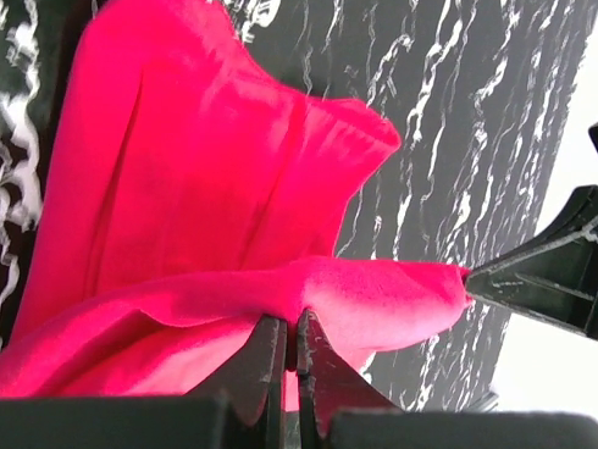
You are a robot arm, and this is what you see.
the depth at the surface at column 389, row 216? No need to be exact.
434 mm.
How far into the scene is the surface at column 20, row 199, counting from the camera? No need to be exact.
217 mm.
If you measured from the camera, would the surface at column 525, row 260 or the surface at column 529, row 38 be closer?
The surface at column 525, row 260.
What depth does the camera see the surface at column 383, row 22 at? No need to be exact.
356 mm.
Tell me the distance between the surface at column 383, row 22 and the surface at column 20, row 199. No need to be exact.
272 mm.
